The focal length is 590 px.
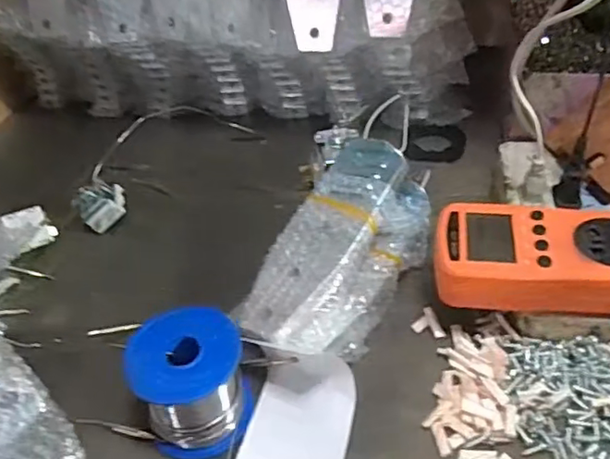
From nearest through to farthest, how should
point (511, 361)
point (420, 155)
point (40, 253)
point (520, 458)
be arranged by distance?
point (520, 458)
point (511, 361)
point (40, 253)
point (420, 155)

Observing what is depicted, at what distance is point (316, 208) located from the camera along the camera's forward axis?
42.5cm

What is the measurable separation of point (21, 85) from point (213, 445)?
46.8cm

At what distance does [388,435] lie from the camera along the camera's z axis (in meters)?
0.339

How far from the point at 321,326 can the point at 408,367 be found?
62 millimetres

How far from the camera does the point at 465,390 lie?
1.149 feet

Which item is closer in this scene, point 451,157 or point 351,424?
point 351,424

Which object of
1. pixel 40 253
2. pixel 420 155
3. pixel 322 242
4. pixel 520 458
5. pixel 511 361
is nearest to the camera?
pixel 520 458

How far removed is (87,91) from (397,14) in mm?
344

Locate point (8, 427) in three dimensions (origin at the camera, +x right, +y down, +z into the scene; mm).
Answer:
(-156, 104, 310)

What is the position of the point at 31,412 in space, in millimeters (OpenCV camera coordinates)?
(-145, 97, 313)

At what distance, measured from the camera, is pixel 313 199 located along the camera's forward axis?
1.414ft

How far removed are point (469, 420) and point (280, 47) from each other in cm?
33.5

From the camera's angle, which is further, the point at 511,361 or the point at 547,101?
the point at 547,101

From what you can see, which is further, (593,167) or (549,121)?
(549,121)

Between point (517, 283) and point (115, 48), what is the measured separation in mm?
405

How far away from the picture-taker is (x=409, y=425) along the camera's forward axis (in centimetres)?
34.2

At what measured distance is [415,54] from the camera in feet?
1.698

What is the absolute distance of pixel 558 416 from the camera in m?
0.337

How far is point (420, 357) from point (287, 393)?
0.088 meters

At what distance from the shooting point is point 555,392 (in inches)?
13.68

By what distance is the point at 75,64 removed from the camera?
1.941 ft

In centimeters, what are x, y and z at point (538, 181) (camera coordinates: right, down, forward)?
(16.8, -3.4, 42.3)
